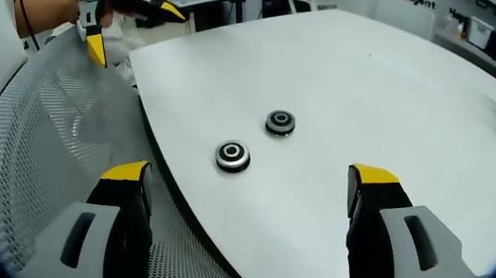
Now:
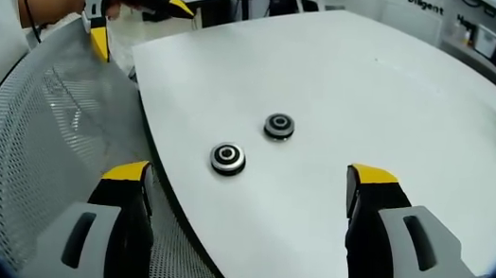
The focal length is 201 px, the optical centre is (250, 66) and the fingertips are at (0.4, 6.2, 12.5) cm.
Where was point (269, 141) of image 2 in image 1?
[271, 137]
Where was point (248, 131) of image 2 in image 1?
[250, 129]
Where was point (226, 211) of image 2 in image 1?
[234, 207]
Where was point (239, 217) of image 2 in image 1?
[247, 212]
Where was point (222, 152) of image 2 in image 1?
[227, 150]
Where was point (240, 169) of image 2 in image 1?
[245, 166]
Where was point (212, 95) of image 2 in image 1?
[212, 95]
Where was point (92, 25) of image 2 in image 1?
[87, 32]
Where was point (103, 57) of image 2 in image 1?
[101, 63]
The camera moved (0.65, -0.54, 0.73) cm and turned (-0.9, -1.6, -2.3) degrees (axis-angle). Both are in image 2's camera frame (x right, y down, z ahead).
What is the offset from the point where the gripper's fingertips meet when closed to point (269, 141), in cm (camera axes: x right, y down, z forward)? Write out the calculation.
Same point in image 1: (271, 137)
Lens distortion: small
Without the rotation = (271, 137) rotated by (0.9, 1.6, 2.3) degrees = (274, 135)
Parallax in y = 135 - 141 = -6 px, too small to triangulate
Depth by eye ≈ 26.7 cm
Right of the camera ≈ 2.6 cm
Down from the camera ≈ 10.4 cm
From the fingertips = (right, down, depth) - fingertips = (2.6, 10.4, 26.7) - (0.4, 6.2, 12.5) = (2.2, 4.2, 14.2) cm
Is that point where the fingertips would close? no
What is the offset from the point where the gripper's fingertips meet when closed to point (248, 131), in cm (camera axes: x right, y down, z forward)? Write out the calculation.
Same point in image 1: (250, 129)
Lens distortion: small
Without the rotation = (250, 129) rotated by (0.9, 1.6, 2.3) degrees = (253, 126)
Parallax in x = 253 - 248 = 5 px, too small to triangulate
Depth by eye ≈ 28.1 cm
Right of the camera ≈ -0.3 cm
Down from the camera ≈ 9.5 cm
From the fingertips = (right, down, depth) - fingertips = (-0.3, 9.5, 28.1) - (0.4, 6.2, 12.5) = (-0.7, 3.3, 15.6) cm
Is that point where the fingertips would close? no
